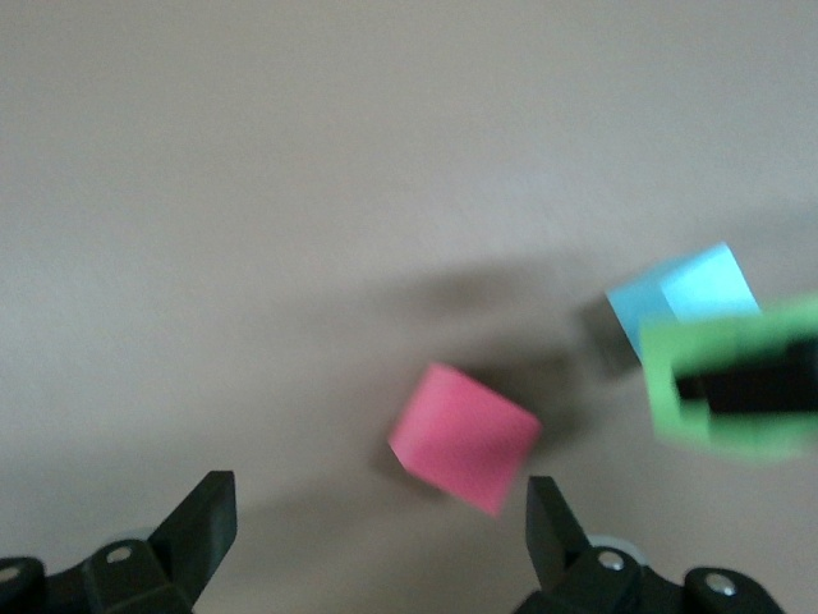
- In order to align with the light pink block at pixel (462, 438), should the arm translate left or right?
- right
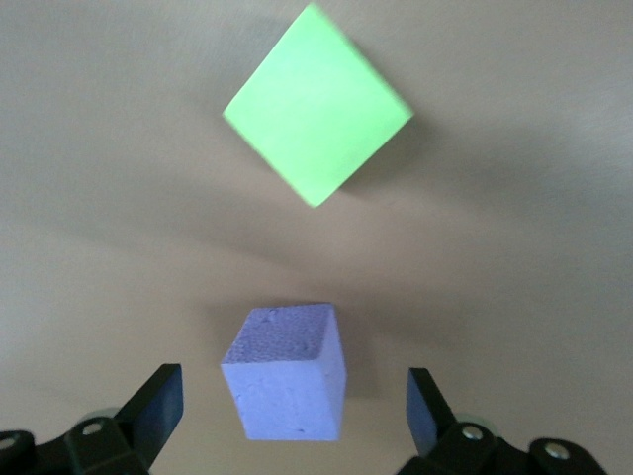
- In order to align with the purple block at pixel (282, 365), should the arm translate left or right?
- left
